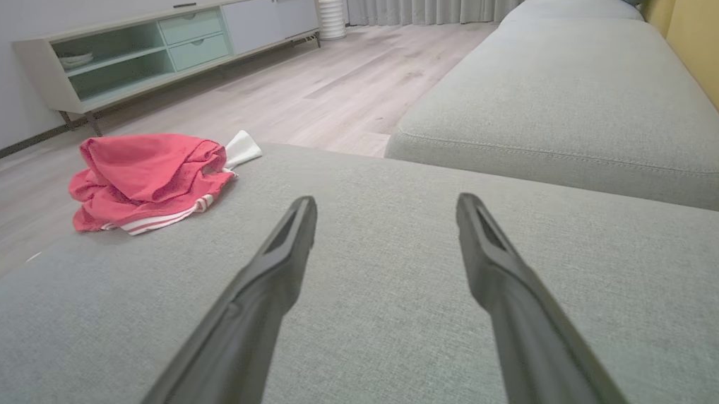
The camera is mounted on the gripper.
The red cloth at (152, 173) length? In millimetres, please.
Estimated 196mm.
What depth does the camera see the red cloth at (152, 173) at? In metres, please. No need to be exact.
Maybe 0.44m.
